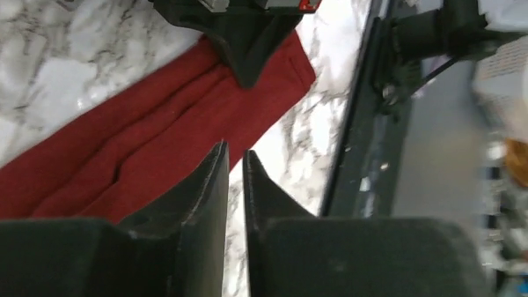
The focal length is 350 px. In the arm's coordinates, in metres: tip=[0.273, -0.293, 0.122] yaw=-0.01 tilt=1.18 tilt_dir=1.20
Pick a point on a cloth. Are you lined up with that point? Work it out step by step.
Cloth: pixel (135, 144)
Where the gripper would land if lowered vertically: (144, 162)
Gap right in the image ≈ -0.005 m
Gap up in the image ≈ 0.011 m
Image right, in the arm's axes = (cos(yaw), sin(yaw)) = (cos(-0.01), sin(-0.01)) = (1.000, -0.010)
Image up, in the arm's axes = (-sin(yaw), cos(yaw)) = (0.010, 1.000)
Move = gap right · image right + gap up · image up = -0.005 · (1.000, -0.010) + 0.011 · (0.010, 1.000) = (-0.005, 0.011) m
Target = tip + move = (0.273, -0.293) + (-0.005, 0.011) = (0.268, -0.282) m
Distance to move = √((-0.005)² + 0.011²) = 0.012 m
Lined up (within 0.02 m)? 0.012 < 0.02, so yes
